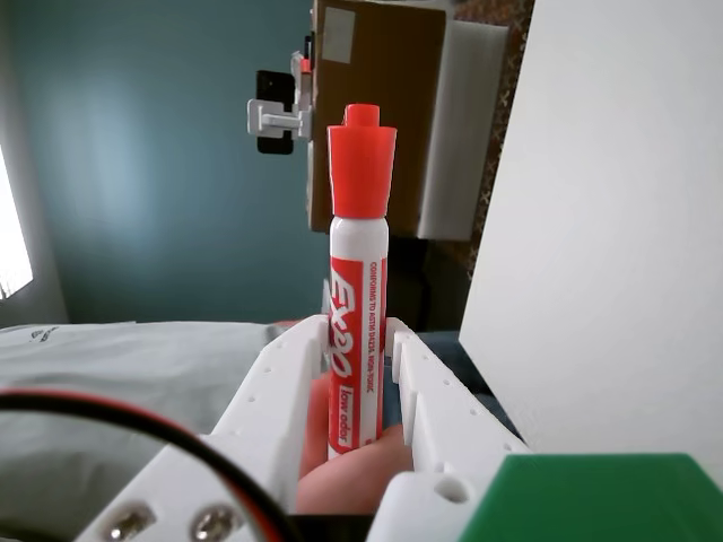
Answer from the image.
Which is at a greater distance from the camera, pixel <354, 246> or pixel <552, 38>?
pixel <552, 38>
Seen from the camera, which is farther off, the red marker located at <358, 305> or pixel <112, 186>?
pixel <112, 186>
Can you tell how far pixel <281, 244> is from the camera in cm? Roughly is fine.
395 cm
